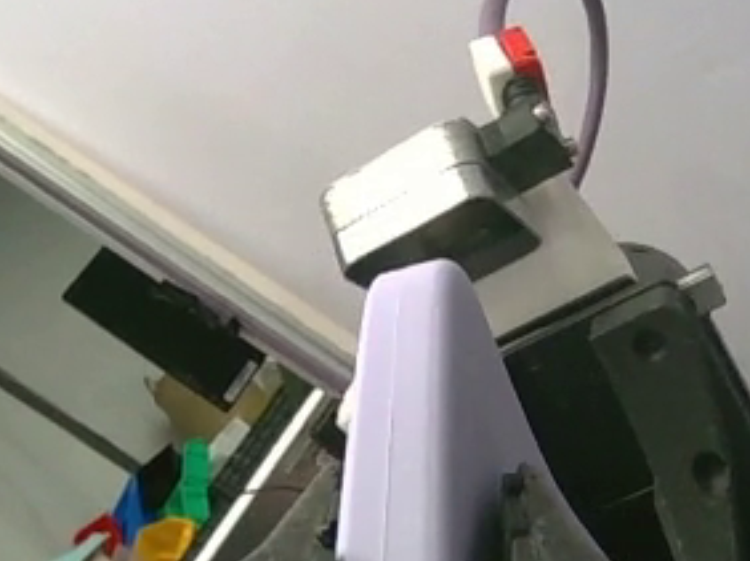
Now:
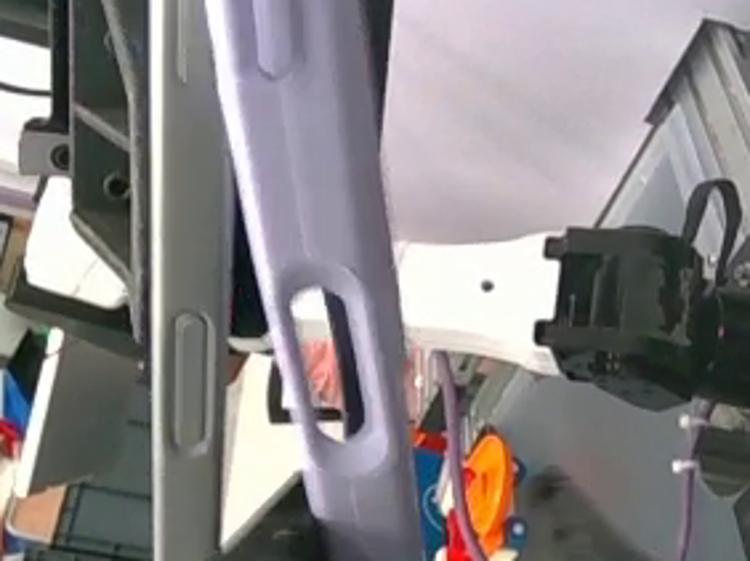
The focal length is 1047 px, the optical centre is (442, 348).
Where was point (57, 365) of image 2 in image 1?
[250, 503]
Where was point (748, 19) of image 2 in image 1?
out of view
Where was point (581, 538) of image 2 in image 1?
on the gripper
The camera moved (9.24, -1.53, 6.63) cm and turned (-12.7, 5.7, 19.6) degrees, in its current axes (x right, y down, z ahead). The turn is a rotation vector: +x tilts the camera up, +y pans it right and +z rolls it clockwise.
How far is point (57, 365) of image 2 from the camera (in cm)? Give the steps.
In image 1: (250, 503)
Lens distortion: small
Without the rotation = (250, 503) rotated by (12.7, -5.7, -19.6) degrees = (170, 348)
Shift in x = 170 − 57 = 113 px
Pixels from centre = 170 − 442 = -272 px
Depth = (focal length × move right − pixels from centre × move ahead) / shift = (1047 × 9.24 − (-272) × 6.63) / 113 = (9674.28 − (-1803.36)) / 113 = 11477.64 / 113 = 101.6 cm
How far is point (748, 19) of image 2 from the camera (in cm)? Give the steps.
In image 1: out of view, so can't triangulate
Depth ≈ 76.2 cm
